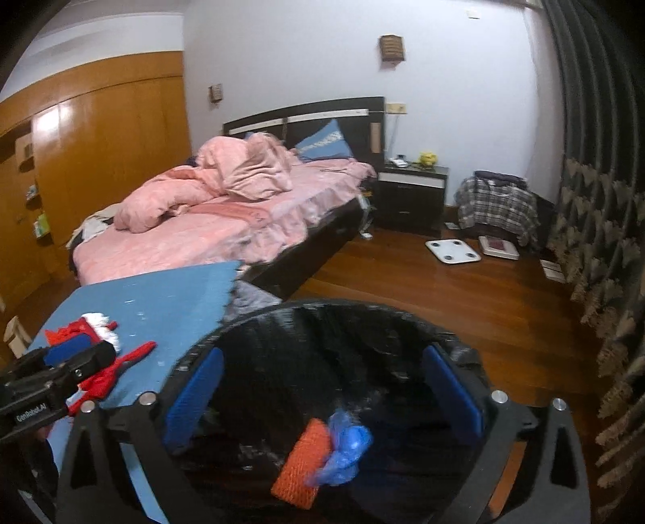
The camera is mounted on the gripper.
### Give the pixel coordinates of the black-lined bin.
x=258, y=322

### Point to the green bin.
Not in frame

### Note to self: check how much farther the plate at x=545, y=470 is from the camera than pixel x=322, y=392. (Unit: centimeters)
Not in this picture

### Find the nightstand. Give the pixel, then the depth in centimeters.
x=415, y=193, 155 cm

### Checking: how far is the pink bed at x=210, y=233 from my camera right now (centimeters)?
Approx. 80 cm

